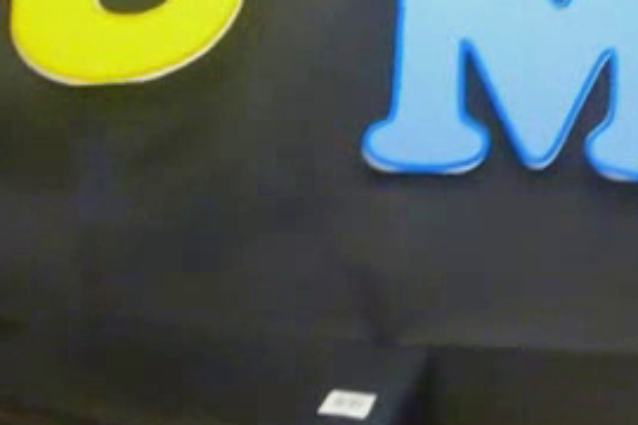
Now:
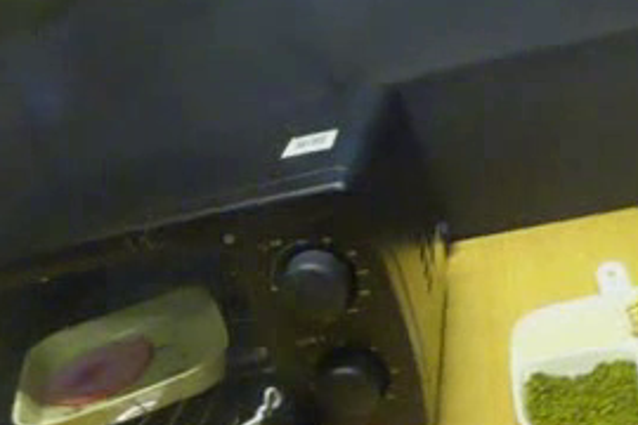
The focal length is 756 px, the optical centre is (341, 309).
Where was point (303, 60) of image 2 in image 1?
[359, 294]
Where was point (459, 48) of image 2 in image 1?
[505, 318]
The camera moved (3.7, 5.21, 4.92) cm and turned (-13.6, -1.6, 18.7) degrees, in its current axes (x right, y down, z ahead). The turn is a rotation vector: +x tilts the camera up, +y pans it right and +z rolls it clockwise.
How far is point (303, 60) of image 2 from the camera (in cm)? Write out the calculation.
In image 1: (359, 294)
Lens distortion: too large to triangulate
Depth by eye ≈ 61.5 cm
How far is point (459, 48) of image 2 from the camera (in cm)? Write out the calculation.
In image 1: (505, 318)
Lens distortion: too large to triangulate
Depth by eye ≈ 59.1 cm
